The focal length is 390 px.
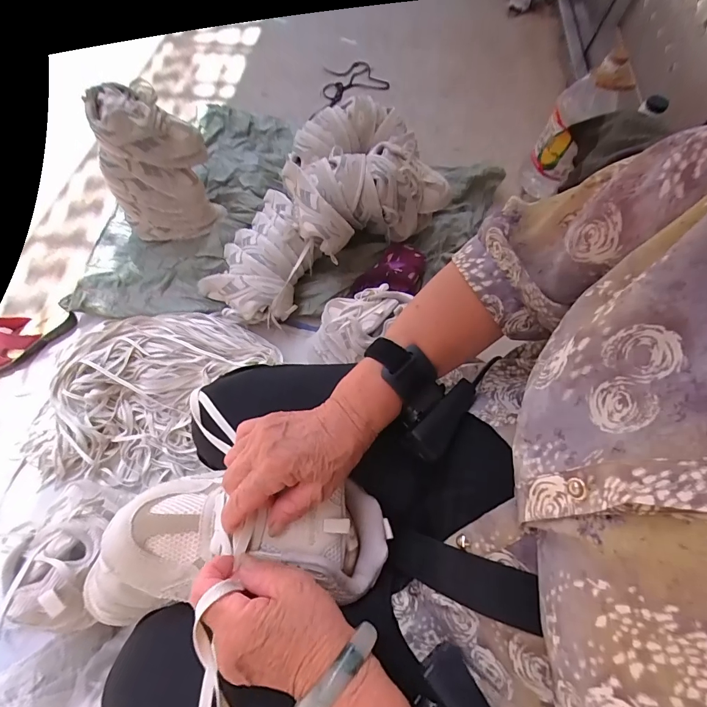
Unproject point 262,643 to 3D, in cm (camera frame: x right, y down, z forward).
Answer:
(-5.4, 17.3, 23.2)

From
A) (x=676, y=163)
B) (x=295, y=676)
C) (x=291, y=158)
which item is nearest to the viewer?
(x=676, y=163)

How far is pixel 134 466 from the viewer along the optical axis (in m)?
0.74

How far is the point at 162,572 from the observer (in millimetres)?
308

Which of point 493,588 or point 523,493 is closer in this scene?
point 523,493

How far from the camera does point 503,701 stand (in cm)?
23.3

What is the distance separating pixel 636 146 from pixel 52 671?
1341 mm

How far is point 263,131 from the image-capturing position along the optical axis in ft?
3.90

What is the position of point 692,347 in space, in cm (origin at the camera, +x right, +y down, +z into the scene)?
(14.8, -0.3, 17.0)

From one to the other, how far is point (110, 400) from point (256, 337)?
30.7 cm

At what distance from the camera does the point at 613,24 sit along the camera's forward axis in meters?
1.49

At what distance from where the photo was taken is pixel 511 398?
1.027 feet

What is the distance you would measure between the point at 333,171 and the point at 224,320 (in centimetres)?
40.3

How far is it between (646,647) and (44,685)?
713 mm

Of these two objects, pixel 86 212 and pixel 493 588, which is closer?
pixel 493 588

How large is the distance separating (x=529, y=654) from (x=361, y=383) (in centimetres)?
19.5

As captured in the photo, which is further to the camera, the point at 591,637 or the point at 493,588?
the point at 493,588

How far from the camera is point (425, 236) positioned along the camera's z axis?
1.06 m

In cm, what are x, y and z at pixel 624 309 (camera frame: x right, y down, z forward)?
(12.6, -2.1, 18.1)

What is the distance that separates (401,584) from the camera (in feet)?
1.08

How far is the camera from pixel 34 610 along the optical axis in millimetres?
444

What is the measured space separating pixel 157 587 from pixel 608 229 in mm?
411

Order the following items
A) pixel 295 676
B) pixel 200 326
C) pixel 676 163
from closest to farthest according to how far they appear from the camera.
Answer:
1. pixel 676 163
2. pixel 295 676
3. pixel 200 326
